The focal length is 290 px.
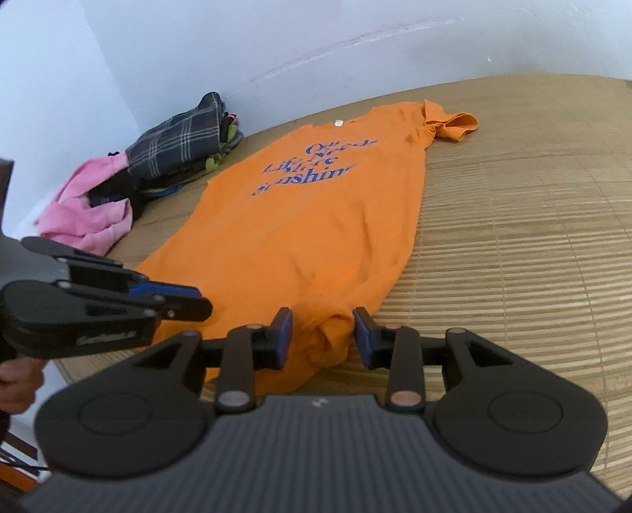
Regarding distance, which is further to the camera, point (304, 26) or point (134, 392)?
point (304, 26)

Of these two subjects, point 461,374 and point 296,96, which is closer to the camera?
point 461,374

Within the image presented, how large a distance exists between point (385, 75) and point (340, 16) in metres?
0.189

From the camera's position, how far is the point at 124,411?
0.046 m

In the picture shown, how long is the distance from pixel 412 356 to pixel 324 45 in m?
0.762

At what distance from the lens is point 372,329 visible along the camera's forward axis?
0.104 meters

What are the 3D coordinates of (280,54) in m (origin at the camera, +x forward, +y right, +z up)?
(0.621, -0.108, 0.561)

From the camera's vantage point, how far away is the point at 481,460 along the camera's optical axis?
0.037 metres

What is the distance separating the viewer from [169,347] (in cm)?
7.8

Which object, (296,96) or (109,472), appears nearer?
(109,472)

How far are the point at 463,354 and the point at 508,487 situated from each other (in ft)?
0.150

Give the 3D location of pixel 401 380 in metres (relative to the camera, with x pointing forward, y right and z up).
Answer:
(0.065, 0.019, -0.027)

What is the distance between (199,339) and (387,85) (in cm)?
73.1

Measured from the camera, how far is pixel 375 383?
141mm

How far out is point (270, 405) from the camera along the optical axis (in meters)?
0.055

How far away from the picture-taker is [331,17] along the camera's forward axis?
0.515m

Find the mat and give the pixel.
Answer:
[513,245]

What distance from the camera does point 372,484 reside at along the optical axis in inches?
1.40
